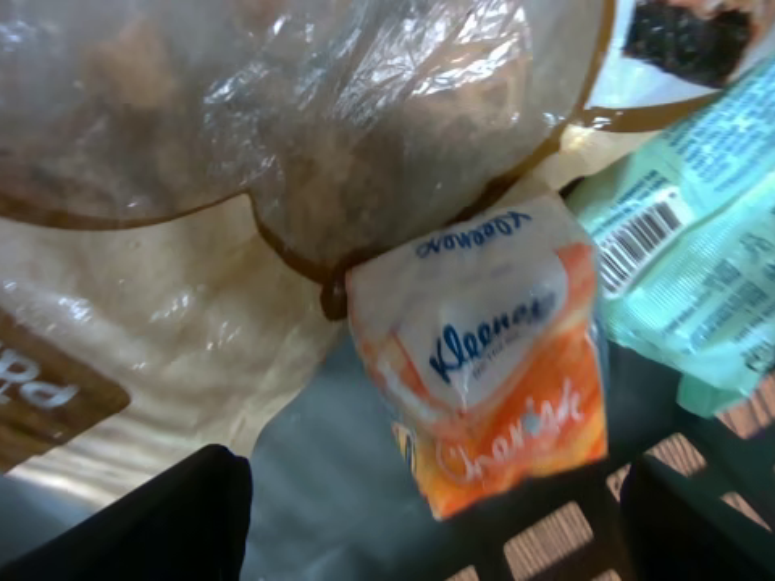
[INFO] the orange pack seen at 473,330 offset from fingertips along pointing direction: 17 millimetres
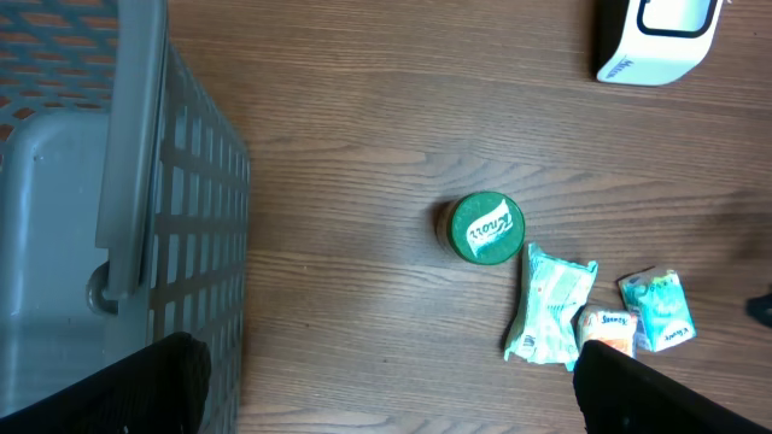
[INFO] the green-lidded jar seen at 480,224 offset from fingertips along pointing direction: 228 millimetres
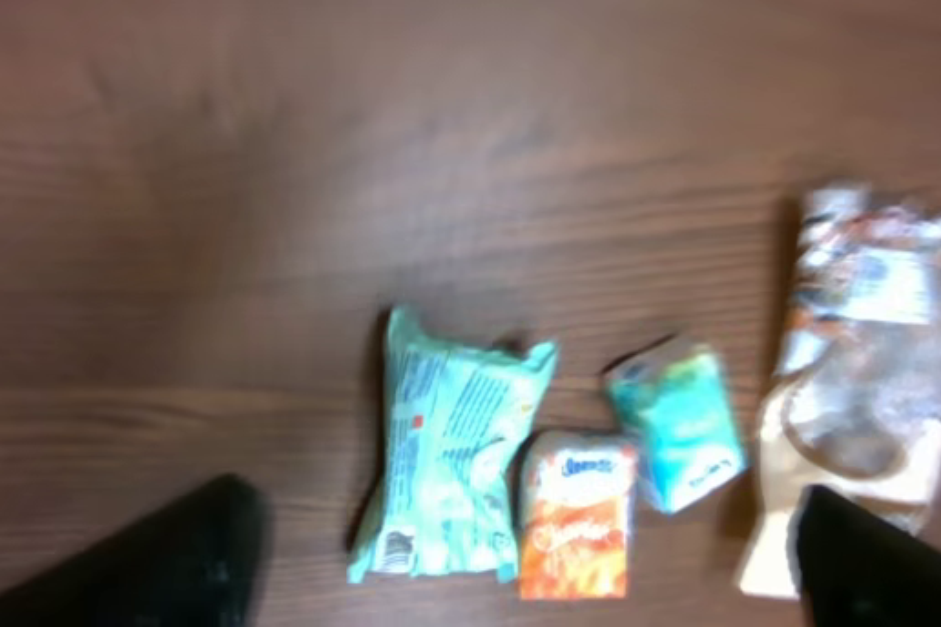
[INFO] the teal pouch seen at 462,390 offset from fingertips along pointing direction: 134 millimetres
